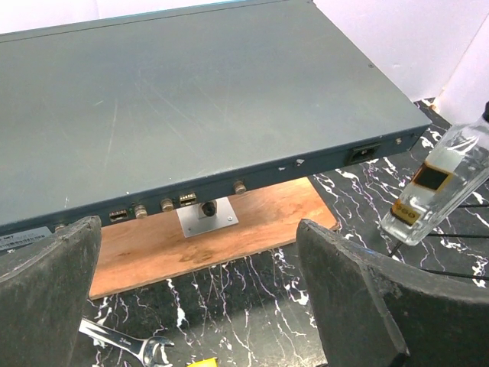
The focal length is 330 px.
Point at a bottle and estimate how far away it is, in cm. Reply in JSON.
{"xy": [471, 152], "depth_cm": 38.4}
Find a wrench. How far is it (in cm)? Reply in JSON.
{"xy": [142, 348], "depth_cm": 46.9}
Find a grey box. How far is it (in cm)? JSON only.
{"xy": [137, 110], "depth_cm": 32.8}
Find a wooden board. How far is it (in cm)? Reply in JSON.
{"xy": [148, 254], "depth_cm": 55.8}
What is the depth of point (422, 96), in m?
0.839
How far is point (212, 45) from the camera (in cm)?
39.4
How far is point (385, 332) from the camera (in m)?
0.079
